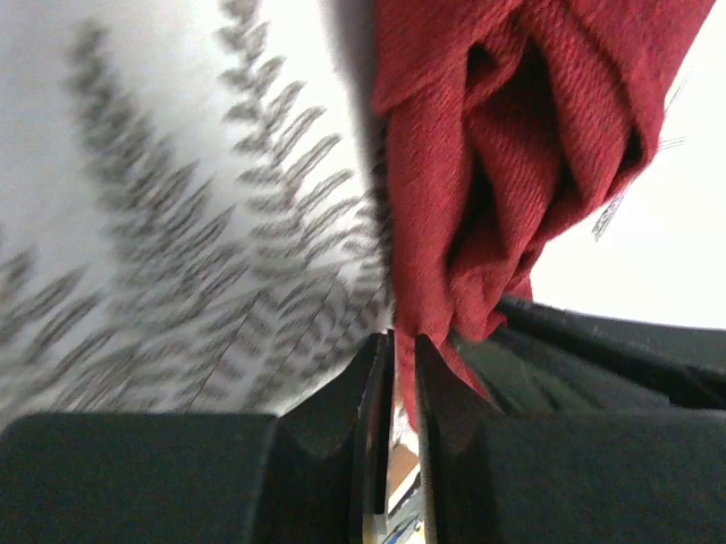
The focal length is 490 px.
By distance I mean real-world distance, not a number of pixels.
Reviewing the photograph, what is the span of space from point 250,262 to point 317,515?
0.04 meters

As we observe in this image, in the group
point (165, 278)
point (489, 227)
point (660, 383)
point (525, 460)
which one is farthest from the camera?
point (660, 383)

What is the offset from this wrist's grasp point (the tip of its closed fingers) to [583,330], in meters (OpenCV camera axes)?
(0.058, -0.002, -0.001)

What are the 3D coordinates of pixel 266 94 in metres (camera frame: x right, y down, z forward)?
(-0.013, -0.025, 0.070)

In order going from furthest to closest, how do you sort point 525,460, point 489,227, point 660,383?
point 660,383
point 489,227
point 525,460

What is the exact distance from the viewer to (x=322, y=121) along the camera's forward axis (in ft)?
0.27

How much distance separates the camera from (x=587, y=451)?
0.03 m

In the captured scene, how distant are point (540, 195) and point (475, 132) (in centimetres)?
1.9

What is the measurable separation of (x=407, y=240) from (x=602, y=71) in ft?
0.17

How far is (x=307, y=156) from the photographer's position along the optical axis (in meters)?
0.08

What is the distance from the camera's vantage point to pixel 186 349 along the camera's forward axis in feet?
0.27

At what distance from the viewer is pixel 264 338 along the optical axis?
10.1 centimetres

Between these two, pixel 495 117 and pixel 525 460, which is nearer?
pixel 525 460

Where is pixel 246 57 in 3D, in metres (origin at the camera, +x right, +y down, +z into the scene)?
(-0.015, -0.028, 0.064)

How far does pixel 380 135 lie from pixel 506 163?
0.083 feet

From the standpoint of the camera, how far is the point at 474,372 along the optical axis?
0.528 ft

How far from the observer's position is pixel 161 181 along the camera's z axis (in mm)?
64

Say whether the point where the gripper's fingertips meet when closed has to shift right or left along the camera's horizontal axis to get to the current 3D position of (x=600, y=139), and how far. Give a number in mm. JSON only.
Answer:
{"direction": "right", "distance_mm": 31}

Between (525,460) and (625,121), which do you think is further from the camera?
(625,121)

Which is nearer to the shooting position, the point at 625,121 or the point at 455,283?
the point at 625,121

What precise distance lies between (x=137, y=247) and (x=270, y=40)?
3.2cm

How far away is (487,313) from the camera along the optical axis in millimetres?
144

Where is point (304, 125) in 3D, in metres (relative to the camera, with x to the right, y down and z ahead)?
(-0.009, -0.023, 0.079)

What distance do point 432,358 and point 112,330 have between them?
7.0 centimetres

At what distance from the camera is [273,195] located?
0.08 metres

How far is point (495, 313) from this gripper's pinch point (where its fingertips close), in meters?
0.03

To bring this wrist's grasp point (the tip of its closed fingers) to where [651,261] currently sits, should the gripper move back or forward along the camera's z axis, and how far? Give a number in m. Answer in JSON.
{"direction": "forward", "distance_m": 0.559}
